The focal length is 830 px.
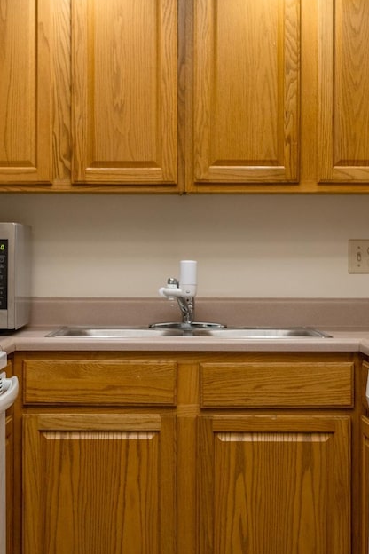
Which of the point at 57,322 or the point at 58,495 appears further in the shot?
the point at 57,322

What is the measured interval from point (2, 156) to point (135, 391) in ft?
2.93

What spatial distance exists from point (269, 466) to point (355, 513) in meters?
0.29

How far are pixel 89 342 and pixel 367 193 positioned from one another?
106 cm

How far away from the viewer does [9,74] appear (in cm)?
270

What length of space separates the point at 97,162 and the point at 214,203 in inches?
20.0

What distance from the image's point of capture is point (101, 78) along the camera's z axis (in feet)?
8.87

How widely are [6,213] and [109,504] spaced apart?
114cm

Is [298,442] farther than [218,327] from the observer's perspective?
No

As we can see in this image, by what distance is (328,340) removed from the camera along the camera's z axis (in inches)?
97.4

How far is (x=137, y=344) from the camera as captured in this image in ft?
7.98

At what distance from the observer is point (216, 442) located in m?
2.46

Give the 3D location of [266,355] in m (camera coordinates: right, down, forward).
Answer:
(0.24, 0.23, 2.46)

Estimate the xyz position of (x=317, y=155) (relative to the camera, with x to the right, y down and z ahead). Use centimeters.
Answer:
(43, -40, 272)

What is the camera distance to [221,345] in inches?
95.8

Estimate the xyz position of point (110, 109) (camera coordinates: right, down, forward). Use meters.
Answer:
(-0.24, -0.55, 2.70)

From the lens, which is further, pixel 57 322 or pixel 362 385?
pixel 57 322

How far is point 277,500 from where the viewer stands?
246 cm

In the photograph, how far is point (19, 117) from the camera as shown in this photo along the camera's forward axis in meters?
2.70

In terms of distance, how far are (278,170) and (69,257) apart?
827mm

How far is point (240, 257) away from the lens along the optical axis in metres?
3.02
